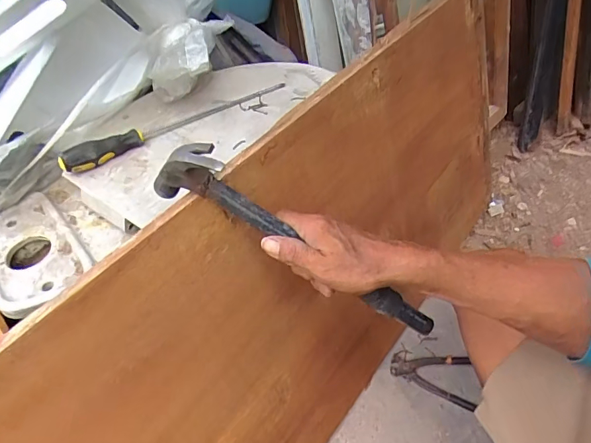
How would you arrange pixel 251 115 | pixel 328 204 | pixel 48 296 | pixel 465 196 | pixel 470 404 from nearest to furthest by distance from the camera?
1. pixel 48 296
2. pixel 328 204
3. pixel 251 115
4. pixel 470 404
5. pixel 465 196

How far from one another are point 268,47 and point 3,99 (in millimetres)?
537

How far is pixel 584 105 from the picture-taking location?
1279mm

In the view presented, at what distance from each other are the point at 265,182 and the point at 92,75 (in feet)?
1.339

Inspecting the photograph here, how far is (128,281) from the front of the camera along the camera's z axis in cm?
38.3

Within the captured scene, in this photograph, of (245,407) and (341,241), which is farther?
(245,407)

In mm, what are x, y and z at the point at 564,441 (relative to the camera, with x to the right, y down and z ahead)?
(267, 218, 435)

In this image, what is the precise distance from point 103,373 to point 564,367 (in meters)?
0.439

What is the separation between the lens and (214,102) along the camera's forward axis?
2.238 feet

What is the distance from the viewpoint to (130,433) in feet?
1.372

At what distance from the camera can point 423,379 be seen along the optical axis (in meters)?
0.759

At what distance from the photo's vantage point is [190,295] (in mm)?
435

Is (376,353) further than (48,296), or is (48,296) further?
(376,353)

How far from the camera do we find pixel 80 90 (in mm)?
717

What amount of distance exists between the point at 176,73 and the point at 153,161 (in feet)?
0.394

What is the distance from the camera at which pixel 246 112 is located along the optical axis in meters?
0.658

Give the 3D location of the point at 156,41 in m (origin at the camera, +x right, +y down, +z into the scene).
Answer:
(-0.201, -0.260, 0.633)

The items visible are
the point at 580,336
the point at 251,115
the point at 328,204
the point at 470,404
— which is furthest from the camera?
the point at 470,404

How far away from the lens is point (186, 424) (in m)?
0.469

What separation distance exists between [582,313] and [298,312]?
314mm

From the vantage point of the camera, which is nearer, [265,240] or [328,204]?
[265,240]

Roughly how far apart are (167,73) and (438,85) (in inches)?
17.34

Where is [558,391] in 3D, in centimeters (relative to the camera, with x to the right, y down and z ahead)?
(26.3, 17.1, 43.9)
